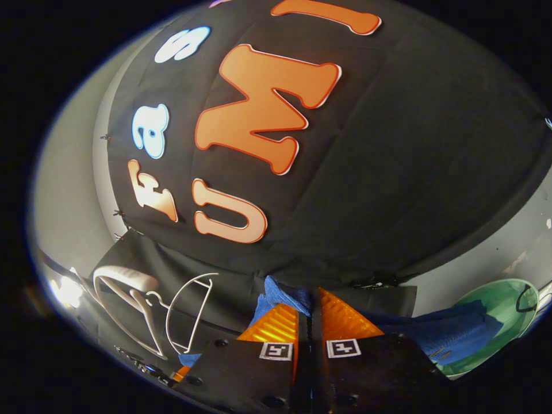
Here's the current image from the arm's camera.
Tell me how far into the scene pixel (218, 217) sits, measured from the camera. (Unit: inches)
27.5 inches
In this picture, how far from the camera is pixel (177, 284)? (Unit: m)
0.792 metres
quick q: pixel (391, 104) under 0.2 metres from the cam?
no
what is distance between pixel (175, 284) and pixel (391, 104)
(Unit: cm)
119.2 centimetres
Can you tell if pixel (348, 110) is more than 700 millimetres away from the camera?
no
